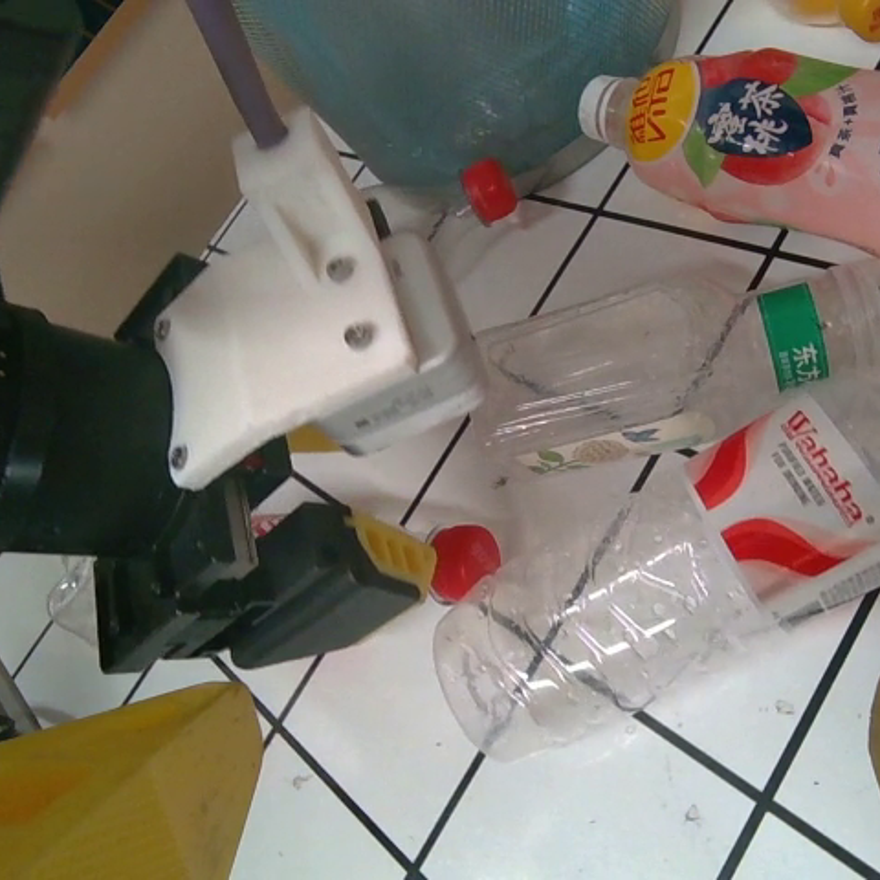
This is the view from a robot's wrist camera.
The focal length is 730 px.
When the green-labelled bottle seen at (693,369) is pulled away from the pink bottle seen at (840,129), which side of the green-labelled bottle seen at (693,369) goes last, left or right?
=> right
If the pink bottle seen at (840,129) and the green-labelled bottle seen at (693,369) exchange spots in this image, where does the green-labelled bottle seen at (693,369) sit relative to the pink bottle seen at (840,129), left or right?
=> right
